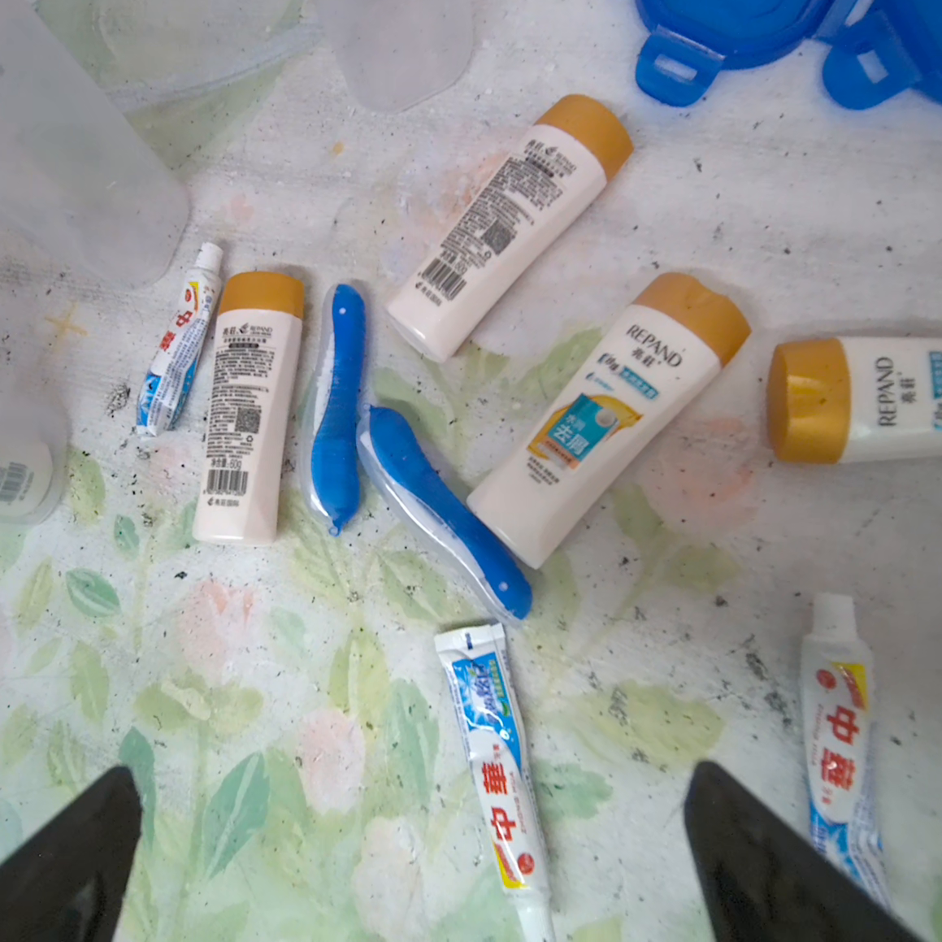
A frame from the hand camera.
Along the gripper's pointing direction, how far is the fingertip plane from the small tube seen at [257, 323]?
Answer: 0.190 m
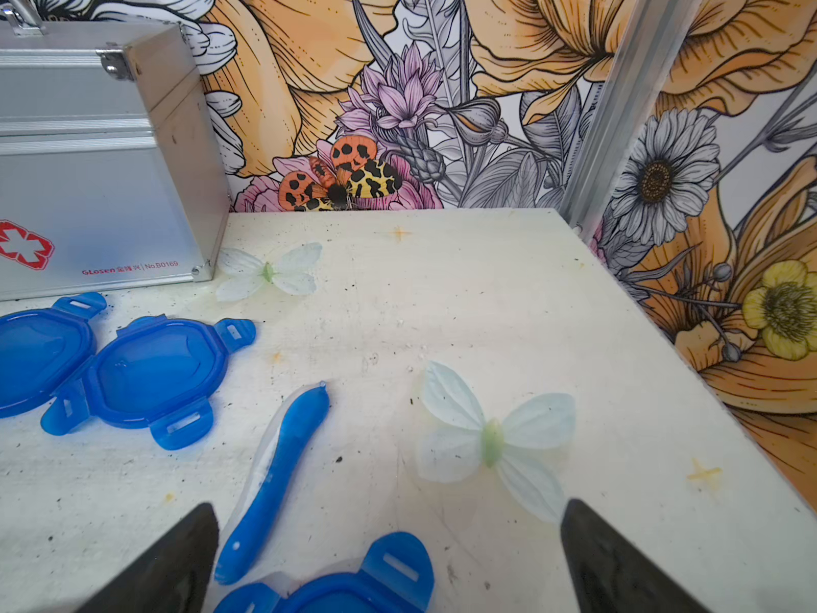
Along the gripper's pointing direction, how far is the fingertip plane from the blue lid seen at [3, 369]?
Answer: 0.133 m
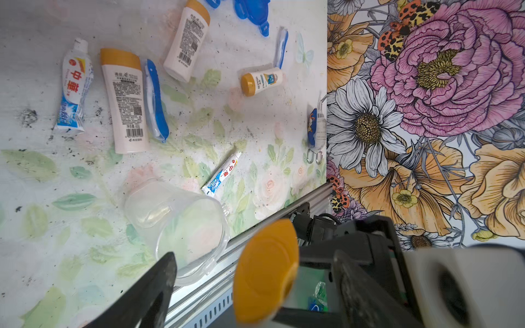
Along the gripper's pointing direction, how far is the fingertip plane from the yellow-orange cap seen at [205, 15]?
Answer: 0.304 m
